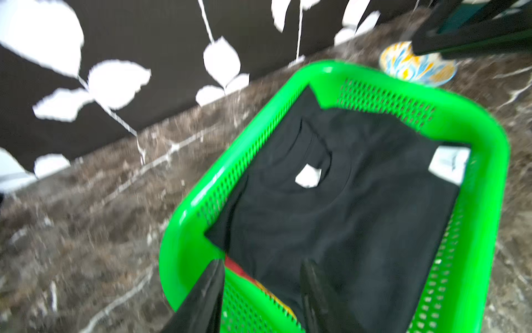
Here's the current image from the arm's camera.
Lining up the fingers on the basket at (x=327, y=68) means moving them 10.1 centimeters right and 7.8 centimeters up.
With respect to the gripper tips, the lateral displacement of the red shirt at (x=234, y=264) is 3.5 centimeters left.
The approach depth from the fingertips to the basket at (x=327, y=68) is about 25.2 centimeters.
The forward offset of the red shirt at (x=234, y=264) from the gripper's fingertips along the gripper's pointing direction is 9.6 centimeters.
